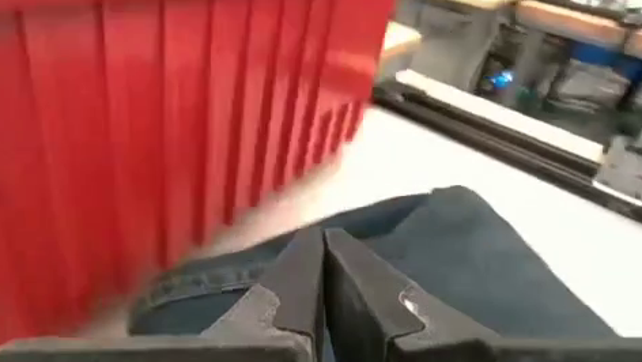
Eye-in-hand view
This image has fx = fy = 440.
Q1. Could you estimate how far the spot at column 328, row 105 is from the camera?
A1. 0.369 metres or so.

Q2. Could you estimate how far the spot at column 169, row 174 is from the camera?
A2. 0.240 metres or so.

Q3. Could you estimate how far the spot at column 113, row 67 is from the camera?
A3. 0.174 metres or so.

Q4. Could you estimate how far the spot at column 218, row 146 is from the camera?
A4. 0.268 metres or so.

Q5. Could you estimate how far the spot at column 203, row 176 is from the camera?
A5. 0.268 metres or so.

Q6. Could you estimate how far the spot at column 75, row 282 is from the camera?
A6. 0.214 metres or so.

